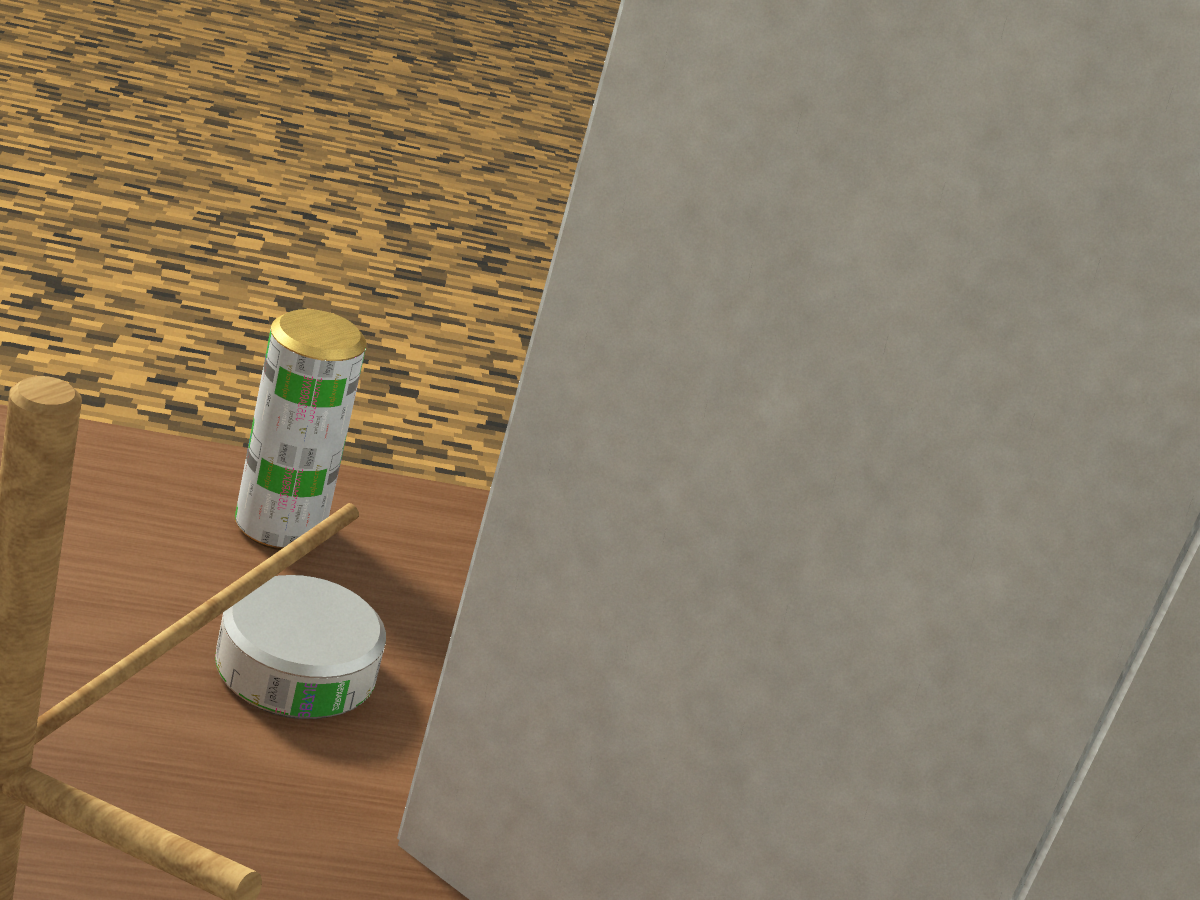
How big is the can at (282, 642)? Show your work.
Physical size ≈ 8.3 cm
Opposite edges: (220, 628), (379, 666)
Size in the image = √((379 - 220)² + (666 - 628)²) = 163 px
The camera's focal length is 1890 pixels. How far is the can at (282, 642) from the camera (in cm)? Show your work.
Depth = focal length × physical size / size in the image = 1890 × 8.3 / 163 = 96.2 cm
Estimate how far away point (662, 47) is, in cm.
69.8
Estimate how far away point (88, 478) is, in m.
1.10
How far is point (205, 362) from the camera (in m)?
2.95
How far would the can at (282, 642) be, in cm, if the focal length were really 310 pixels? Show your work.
Depth = focal length × physical size / size in the image = 310 × 8.3 / 163 = 15.8 cm
